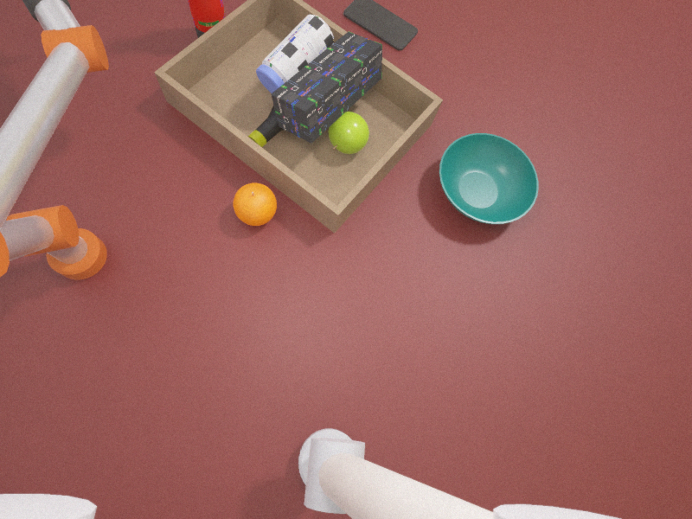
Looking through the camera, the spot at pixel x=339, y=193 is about 30.5 inches away.
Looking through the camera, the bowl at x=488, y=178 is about 32.1 inches away.
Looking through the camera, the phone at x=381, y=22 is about 35.7 inches away.
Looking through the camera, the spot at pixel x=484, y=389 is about 27.2 inches away.
